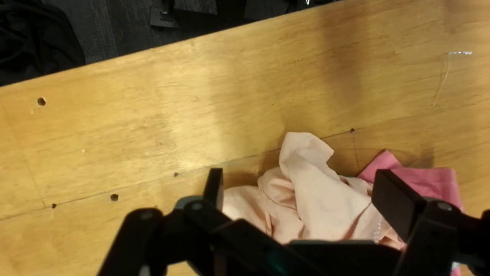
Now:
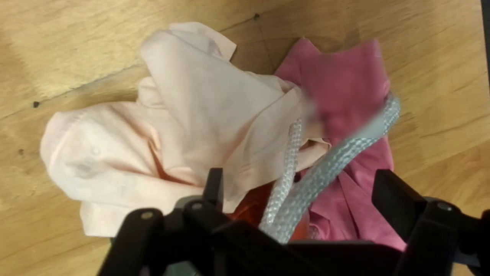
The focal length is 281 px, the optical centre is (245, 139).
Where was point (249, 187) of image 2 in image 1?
hidden
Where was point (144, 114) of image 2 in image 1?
[264, 200]
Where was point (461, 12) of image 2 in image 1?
out of view
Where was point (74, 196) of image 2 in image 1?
hidden
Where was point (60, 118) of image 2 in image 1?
hidden
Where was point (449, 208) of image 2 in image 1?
on the gripper
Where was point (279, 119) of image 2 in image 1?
[369, 222]
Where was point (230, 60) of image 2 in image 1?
[327, 162]
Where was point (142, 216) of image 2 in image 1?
on the gripper
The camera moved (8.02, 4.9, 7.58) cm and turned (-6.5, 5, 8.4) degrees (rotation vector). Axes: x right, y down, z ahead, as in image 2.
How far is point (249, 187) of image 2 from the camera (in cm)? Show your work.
In image 1: hidden, so can't triangulate
Depth ≈ 21.8 cm
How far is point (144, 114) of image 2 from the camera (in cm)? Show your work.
In image 1: (264, 200)
Lens distortion: small
With the camera's turn undone = (264, 200) rotated by (6.5, -5, -8.4) degrees = (246, 166)
Disparity in x = 246 - 144 = 102 px
Pixels from centre = 246 - 245 = 1 px
Depth = (focal length × move right - pixels from centre × move ahead) / disparity = (281 × 8.02 - 1 × 7.58) / 102 = (2253.62 - 7.58) / 102 = 2246.04 / 102 = 22.0 cm
